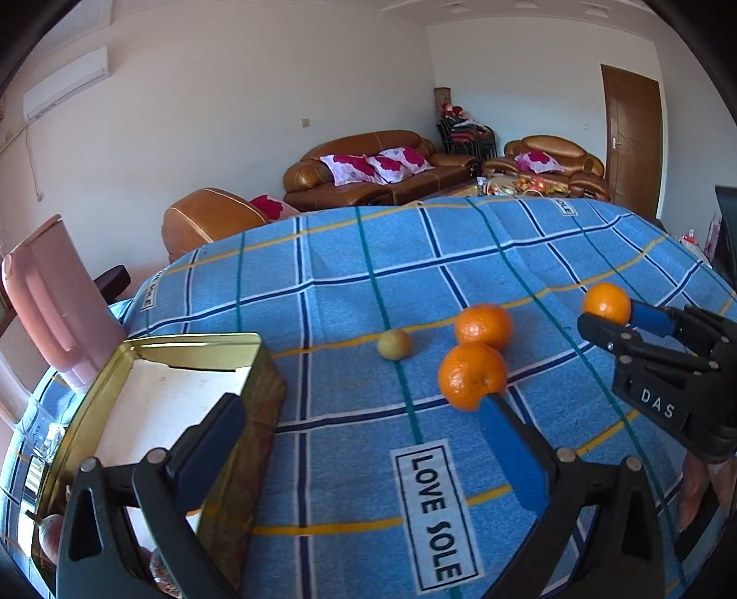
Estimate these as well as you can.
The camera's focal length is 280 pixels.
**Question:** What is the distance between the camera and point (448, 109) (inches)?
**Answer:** 117.1

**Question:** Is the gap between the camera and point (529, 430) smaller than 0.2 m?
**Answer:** Yes

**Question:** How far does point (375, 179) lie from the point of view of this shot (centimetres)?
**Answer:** 216.2

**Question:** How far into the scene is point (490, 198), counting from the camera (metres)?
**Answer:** 0.330

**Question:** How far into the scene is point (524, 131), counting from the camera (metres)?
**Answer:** 2.703

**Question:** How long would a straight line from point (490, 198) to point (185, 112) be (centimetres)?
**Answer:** 243.7

